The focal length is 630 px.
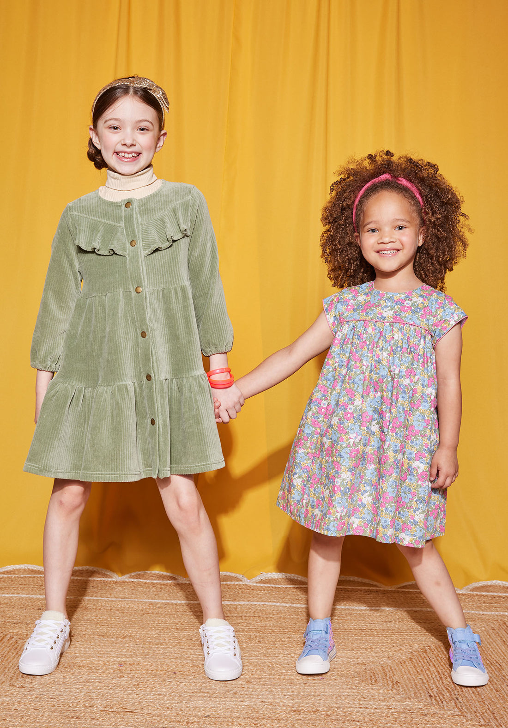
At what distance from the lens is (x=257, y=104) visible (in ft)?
7.18

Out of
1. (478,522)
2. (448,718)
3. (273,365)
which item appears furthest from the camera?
(478,522)

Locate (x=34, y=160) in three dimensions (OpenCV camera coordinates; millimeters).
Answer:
(-770, -712, 2215)

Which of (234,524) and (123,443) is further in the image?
(234,524)

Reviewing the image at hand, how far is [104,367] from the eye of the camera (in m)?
1.50

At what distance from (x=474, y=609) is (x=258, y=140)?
167 cm

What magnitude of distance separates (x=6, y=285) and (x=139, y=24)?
3.33ft

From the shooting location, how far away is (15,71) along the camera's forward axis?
2.22 meters

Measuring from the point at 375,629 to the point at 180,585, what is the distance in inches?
25.4

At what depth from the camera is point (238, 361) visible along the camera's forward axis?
2.20m

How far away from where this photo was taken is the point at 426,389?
1.53 m

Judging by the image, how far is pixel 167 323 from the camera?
1.52m

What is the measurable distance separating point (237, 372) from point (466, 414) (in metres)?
0.80

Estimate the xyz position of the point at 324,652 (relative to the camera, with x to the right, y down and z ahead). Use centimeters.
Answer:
(17, 69, 152)

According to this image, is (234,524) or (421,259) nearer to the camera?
(421,259)

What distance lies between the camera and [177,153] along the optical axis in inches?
85.4

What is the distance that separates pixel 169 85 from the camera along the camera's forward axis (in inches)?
85.9

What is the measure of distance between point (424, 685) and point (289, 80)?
6.18 ft

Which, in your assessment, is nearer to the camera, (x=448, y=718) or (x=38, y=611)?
(x=448, y=718)

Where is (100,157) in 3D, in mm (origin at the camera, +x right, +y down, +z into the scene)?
(-391, -526, 1607)

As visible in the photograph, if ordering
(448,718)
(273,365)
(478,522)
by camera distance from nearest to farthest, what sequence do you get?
(448,718), (273,365), (478,522)

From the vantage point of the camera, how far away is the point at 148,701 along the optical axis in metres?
1.35

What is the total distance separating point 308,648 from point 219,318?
32.7 inches
